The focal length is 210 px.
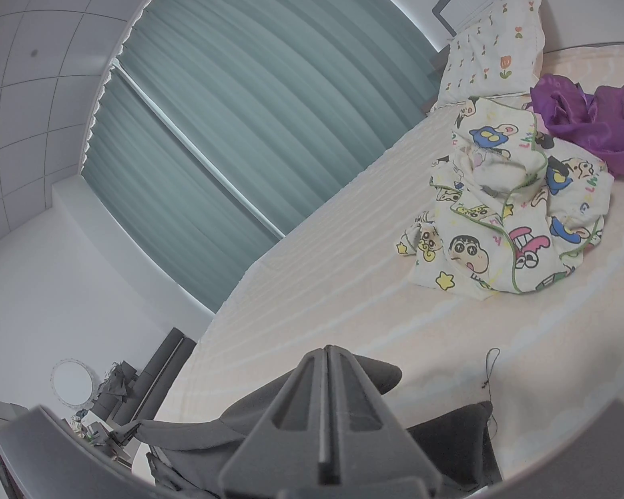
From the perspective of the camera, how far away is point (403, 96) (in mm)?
1118

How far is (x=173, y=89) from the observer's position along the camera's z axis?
47.37 inches

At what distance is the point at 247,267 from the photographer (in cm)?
199.5

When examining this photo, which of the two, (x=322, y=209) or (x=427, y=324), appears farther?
(x=322, y=209)

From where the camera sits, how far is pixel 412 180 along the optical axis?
20.00 inches

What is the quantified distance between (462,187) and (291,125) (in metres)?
1.372

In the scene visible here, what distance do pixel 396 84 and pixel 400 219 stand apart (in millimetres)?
1293

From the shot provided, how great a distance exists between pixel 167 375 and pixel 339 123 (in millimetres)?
2668

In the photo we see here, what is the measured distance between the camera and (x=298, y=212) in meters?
1.643

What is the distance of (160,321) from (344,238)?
241.4cm

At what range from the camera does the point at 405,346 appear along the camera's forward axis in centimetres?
20.5

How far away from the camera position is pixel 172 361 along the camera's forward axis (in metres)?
1.759

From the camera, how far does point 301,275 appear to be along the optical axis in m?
0.623

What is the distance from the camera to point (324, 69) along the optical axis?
3.579 ft

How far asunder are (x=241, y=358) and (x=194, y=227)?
5.644 ft

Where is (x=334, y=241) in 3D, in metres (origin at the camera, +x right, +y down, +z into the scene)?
(0.068, -0.024, 0.618)

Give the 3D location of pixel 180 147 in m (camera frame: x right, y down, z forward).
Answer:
(-1.115, -0.839, 1.462)

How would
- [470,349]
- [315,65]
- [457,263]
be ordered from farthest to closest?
[315,65]
[457,263]
[470,349]

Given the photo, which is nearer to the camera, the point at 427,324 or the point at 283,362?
the point at 427,324

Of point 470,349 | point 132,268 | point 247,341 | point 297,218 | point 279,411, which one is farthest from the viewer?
point 132,268

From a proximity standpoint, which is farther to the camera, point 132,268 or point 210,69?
point 132,268

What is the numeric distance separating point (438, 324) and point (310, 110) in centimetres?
148.1

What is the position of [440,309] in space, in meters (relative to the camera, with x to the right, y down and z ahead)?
(0.142, 0.068, 0.202)
